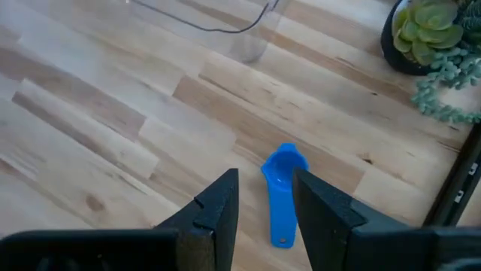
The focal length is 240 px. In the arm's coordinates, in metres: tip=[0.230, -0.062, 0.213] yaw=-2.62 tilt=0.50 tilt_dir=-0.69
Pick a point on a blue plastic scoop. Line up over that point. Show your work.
Blue plastic scoop: at (286, 160)
Where the gripper would land: (283, 168)
Error right in the picture ~ 0.005 m
Error up in the picture ~ 0.010 m
Picture right, in the arm's axes = (cos(yaw), sin(yaw)) = (cos(-2.62), sin(-2.62)) = (-0.867, -0.498)
Picture up, in the arm's axes = (-sin(yaw), cos(yaw)) = (0.498, -0.867)
Move = error right * picture right + error up * picture up = 0.005 * (-0.867, -0.498) + 0.010 * (0.498, -0.867) = (0.001, -0.011) m
Target = tip + move = (0.230, -0.062) + (0.001, -0.011) = (0.231, -0.073) m
Length of the move = sqrt(0.001**2 + (-0.011)**2) = 0.011 m
Lined up already (within 0.02 m)? 0.011 < 0.02, so yes
